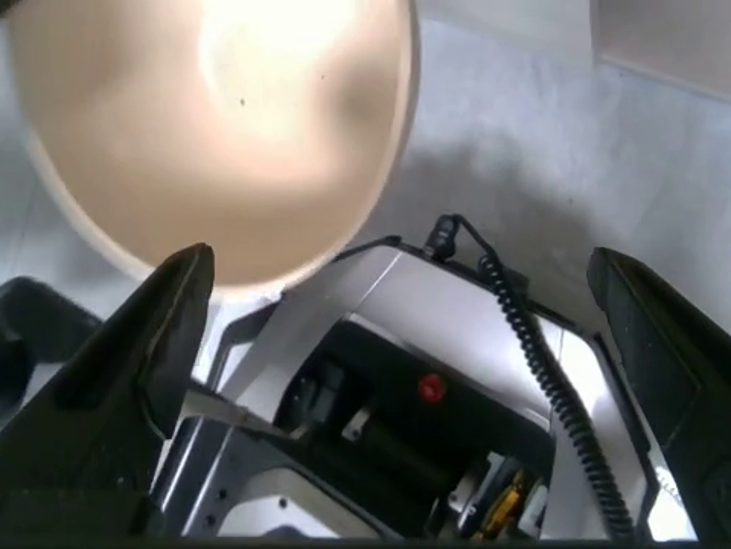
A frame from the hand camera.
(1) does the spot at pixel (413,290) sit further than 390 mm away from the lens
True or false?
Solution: True
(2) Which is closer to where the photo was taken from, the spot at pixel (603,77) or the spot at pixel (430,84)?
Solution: The spot at pixel (603,77)
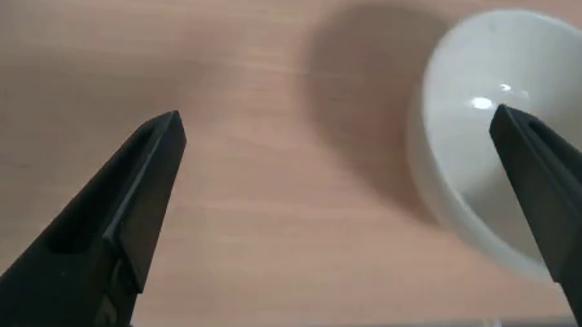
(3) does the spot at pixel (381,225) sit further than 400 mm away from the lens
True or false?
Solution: False
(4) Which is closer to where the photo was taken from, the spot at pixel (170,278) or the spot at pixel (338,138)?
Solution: The spot at pixel (170,278)
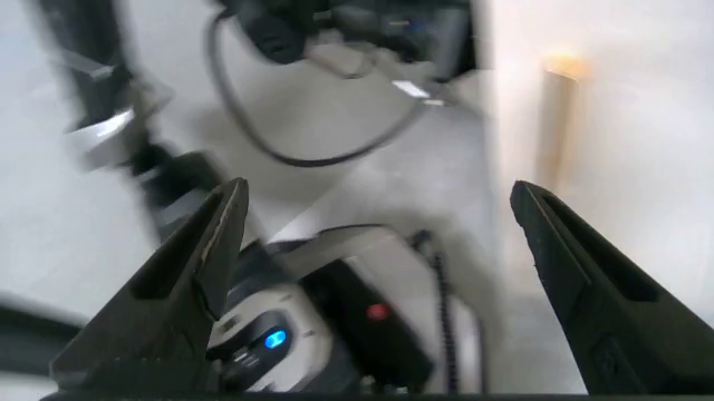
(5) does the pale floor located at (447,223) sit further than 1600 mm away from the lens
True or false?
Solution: False
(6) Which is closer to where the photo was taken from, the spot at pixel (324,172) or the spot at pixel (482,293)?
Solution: The spot at pixel (482,293)
